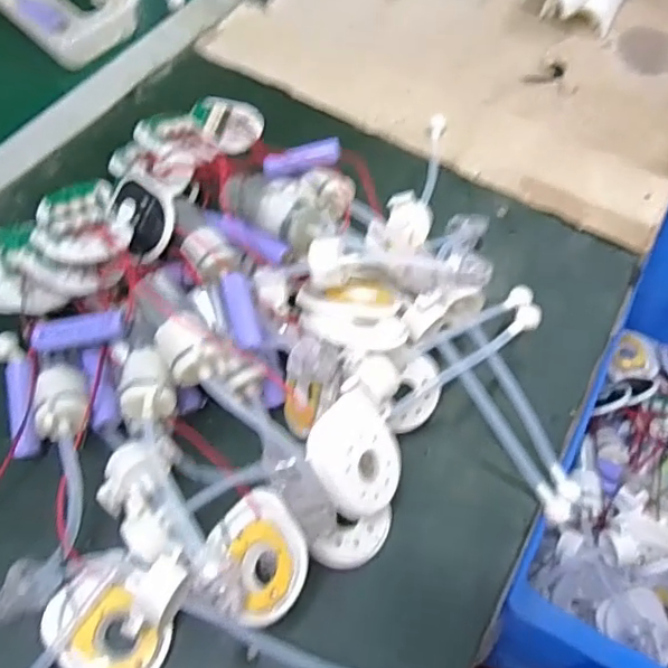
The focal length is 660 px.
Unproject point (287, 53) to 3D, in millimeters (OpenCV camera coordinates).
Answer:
(-39, -245, 546)

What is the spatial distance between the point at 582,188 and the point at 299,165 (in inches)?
8.74

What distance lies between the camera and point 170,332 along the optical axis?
342mm

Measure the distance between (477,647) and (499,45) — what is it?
476 millimetres

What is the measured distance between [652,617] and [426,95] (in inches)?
17.18

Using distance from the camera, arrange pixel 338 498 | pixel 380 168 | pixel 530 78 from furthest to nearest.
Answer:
1. pixel 530 78
2. pixel 380 168
3. pixel 338 498

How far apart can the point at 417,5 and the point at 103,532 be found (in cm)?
51.8

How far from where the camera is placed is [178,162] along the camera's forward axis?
0.433 meters

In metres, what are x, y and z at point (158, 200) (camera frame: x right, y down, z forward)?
(-0.106, -0.084, 0.397)

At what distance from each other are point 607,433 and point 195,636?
39.2 cm

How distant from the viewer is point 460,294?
1.292 feet

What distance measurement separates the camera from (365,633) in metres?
0.342

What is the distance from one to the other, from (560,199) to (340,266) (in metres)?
0.211

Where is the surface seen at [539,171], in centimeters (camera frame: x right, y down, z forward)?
(15.8, -12.7, 49.2)

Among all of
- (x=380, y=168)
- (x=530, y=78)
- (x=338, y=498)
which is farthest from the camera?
(x=530, y=78)

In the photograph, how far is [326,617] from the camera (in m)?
0.343

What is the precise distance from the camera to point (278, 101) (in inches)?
20.42

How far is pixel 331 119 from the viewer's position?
1.682 ft

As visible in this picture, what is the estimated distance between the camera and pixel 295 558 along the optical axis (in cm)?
31.9

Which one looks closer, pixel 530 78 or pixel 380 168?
pixel 380 168

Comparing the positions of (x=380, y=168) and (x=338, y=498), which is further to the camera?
(x=380, y=168)

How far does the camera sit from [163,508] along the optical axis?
34.0 centimetres
